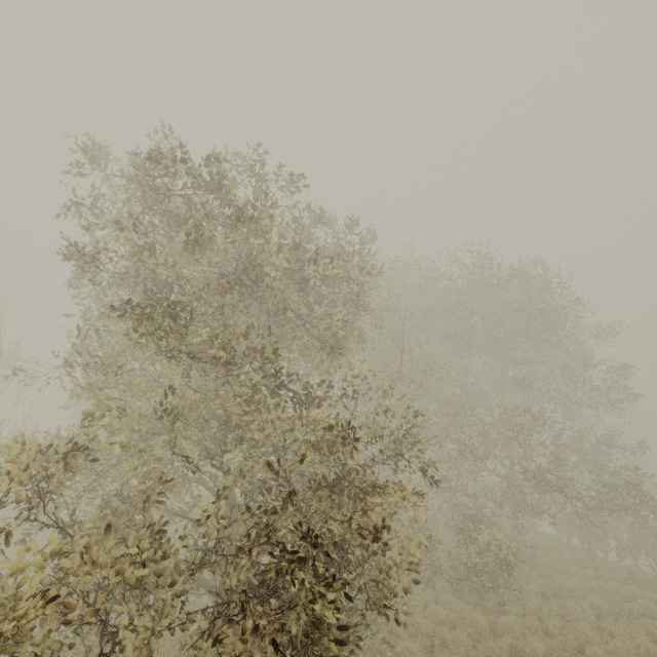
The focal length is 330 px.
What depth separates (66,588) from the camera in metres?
3.04

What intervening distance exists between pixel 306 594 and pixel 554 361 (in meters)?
18.9

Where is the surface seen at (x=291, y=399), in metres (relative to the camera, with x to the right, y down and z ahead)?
(-0.67, 1.28, 5.88)

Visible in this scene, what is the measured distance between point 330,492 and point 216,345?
3098 mm

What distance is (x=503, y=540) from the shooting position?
484 inches

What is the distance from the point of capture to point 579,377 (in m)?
17.5

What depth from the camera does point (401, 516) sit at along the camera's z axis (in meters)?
13.3

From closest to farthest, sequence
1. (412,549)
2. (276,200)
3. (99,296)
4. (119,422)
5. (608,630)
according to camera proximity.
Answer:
(119,422), (412,549), (276,200), (99,296), (608,630)

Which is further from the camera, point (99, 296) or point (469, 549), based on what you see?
point (469, 549)

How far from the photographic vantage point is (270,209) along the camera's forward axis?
17.5 ft

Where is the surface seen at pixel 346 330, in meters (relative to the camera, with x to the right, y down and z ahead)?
(0.54, 0.05, 9.95)

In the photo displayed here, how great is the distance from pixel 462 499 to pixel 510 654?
519cm

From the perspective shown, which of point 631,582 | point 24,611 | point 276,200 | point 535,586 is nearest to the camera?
point 24,611

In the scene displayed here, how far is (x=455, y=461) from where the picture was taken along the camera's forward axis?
12789 millimetres

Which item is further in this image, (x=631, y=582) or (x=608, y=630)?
(x=631, y=582)

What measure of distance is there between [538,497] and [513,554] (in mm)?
2465

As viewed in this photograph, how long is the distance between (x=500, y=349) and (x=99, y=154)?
691 inches

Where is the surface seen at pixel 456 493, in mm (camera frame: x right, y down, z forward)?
(5842, 7531, 15016)

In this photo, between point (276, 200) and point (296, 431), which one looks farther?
point (276, 200)

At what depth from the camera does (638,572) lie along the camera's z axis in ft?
43.5

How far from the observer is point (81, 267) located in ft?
17.0

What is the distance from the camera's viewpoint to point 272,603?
3691 mm

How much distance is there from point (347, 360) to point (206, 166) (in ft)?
23.1
